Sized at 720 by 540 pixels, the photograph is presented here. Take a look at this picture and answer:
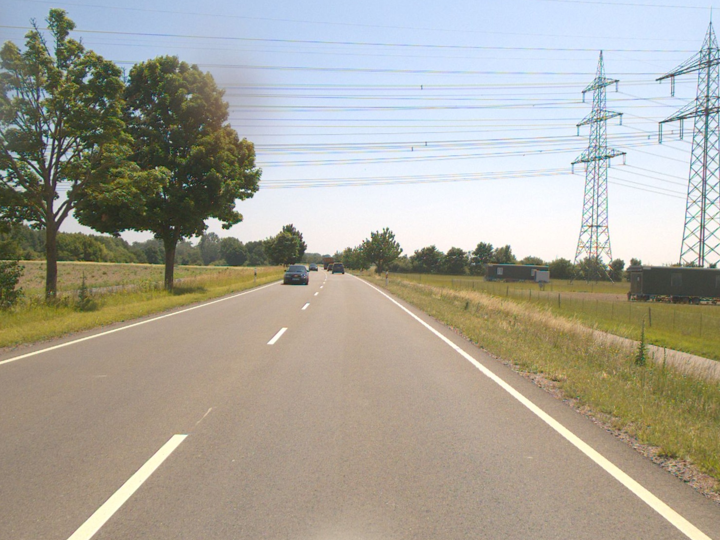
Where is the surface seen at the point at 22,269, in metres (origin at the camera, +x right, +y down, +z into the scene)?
(-9.02, -0.02, 21.36)

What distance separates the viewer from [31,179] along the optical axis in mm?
24907

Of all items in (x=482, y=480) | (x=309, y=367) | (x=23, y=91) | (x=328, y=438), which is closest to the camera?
(x=482, y=480)

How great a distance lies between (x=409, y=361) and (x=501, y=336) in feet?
17.2

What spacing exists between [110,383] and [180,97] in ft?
99.8

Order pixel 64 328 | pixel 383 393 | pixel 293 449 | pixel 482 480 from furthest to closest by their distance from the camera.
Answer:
pixel 64 328 > pixel 383 393 > pixel 293 449 > pixel 482 480

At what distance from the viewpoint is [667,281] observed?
7646 cm

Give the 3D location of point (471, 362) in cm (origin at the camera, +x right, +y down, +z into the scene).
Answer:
(175, 140, 1249)

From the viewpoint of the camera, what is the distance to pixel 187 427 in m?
7.45

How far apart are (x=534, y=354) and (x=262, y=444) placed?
25.8 ft

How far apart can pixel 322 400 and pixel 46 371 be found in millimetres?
4475

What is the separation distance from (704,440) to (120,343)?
35.0 feet

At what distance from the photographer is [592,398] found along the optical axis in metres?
9.49

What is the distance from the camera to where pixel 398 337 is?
54.4ft

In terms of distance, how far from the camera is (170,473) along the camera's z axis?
19.1 feet

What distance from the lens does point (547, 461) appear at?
632 cm

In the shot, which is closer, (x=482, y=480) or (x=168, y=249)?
(x=482, y=480)

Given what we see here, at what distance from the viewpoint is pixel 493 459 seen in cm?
623

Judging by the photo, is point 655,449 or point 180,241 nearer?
point 655,449

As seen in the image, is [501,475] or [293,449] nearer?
[501,475]

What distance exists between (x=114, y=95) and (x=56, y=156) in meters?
3.46

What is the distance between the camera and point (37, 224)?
24.5 metres

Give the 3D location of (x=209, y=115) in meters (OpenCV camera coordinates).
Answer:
(-7.35, -7.17, 38.76)
